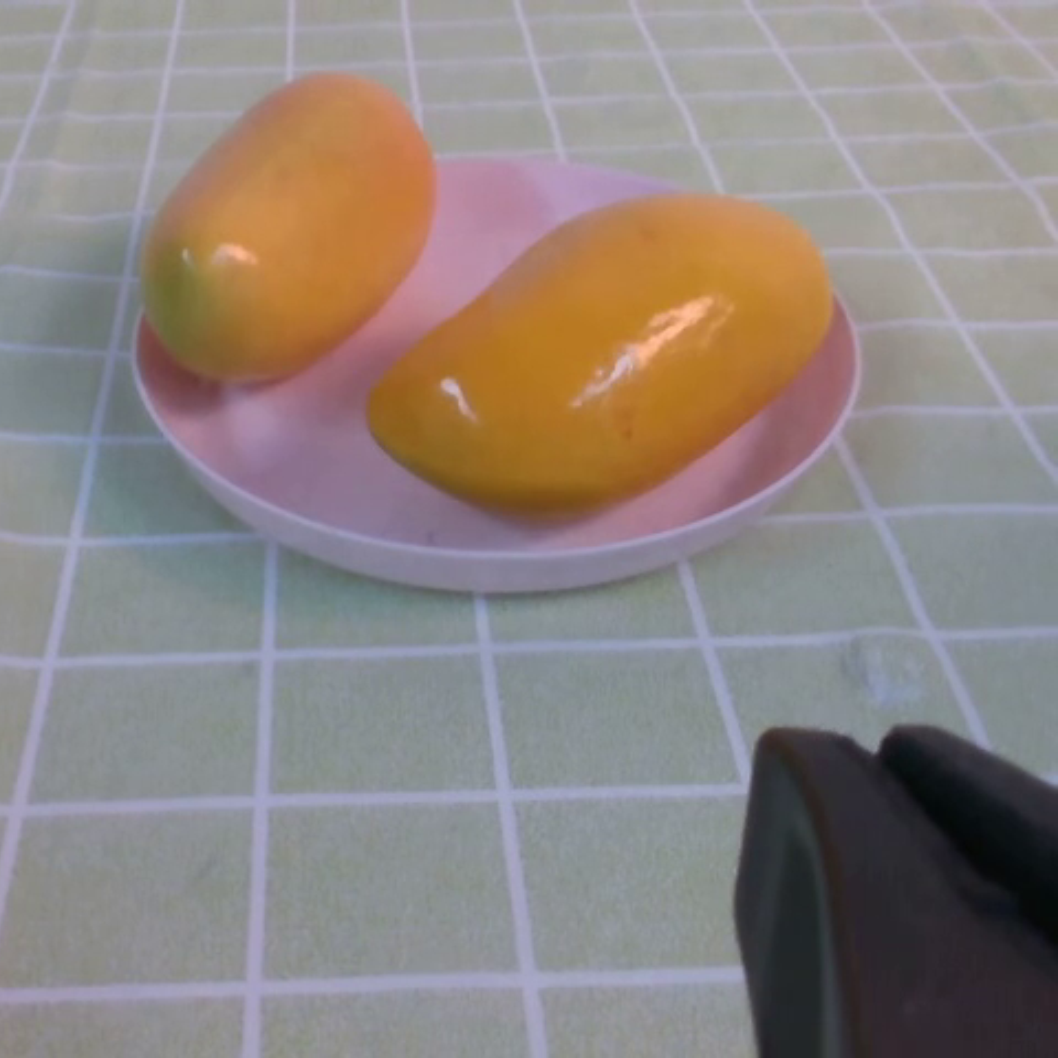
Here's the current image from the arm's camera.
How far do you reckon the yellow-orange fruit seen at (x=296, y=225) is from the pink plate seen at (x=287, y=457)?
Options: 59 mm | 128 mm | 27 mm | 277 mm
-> 59 mm
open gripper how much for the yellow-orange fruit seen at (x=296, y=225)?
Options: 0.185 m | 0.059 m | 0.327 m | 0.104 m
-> 0.059 m
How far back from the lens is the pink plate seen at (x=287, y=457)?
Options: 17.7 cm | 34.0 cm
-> 34.0 cm
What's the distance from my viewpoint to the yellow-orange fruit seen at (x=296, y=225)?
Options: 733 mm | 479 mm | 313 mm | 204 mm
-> 313 mm
